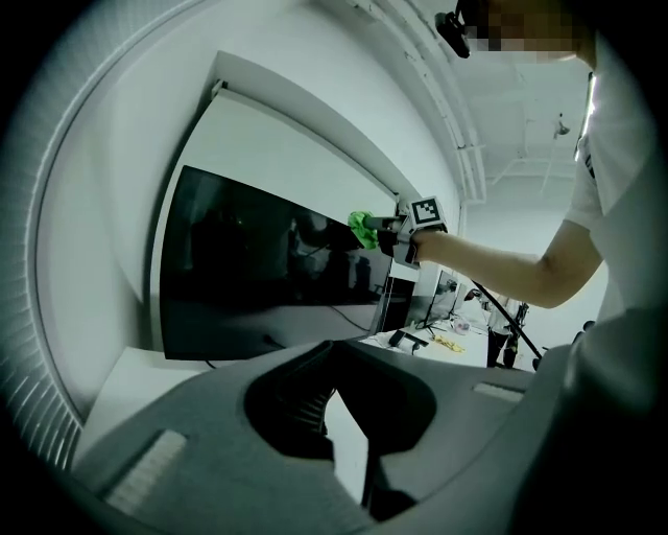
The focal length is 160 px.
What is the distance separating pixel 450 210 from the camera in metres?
1.776

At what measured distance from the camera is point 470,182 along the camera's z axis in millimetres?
1776

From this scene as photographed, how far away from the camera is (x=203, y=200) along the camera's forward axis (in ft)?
0.689

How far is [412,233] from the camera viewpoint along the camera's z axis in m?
0.313

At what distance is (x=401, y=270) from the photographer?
1.391m

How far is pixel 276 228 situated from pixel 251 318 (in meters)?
0.196

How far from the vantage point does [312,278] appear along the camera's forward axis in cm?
37.7

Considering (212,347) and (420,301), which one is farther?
(420,301)

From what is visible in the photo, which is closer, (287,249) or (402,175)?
(287,249)

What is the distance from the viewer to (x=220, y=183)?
221 mm

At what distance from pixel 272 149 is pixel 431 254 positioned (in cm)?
71.3

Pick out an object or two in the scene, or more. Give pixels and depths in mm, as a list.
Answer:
- cloth (359,226): 406 mm

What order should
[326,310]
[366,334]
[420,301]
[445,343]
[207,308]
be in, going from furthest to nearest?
[420,301], [445,343], [366,334], [326,310], [207,308]

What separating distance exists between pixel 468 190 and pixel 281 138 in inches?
115.79

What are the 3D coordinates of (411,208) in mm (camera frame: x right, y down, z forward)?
(170, -125, 309)

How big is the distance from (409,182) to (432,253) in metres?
0.930

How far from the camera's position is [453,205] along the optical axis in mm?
1898

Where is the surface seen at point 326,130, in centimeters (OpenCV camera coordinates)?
(-3.5, -69.5, 65.6)
